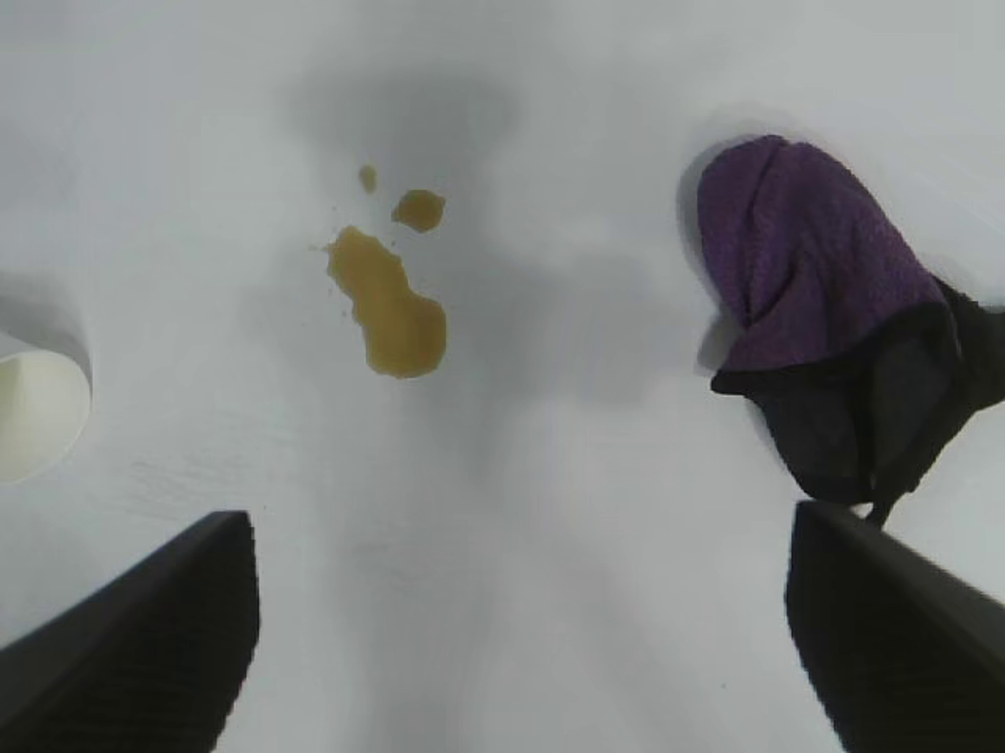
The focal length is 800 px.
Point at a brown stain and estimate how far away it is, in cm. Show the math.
Location: (402, 322)
Opposite edges: (359, 230), (422, 374)
Span in pixels = √((422 - 359)² + (374 - 230)²) = 157 px
Real span ≈ 7.1 cm
Depth = focal length × real span / span in pixels = 800 × 7.1 / 157 = 36.2 cm
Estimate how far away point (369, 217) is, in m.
0.354
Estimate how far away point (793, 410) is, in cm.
26.5
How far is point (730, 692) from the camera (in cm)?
29.5
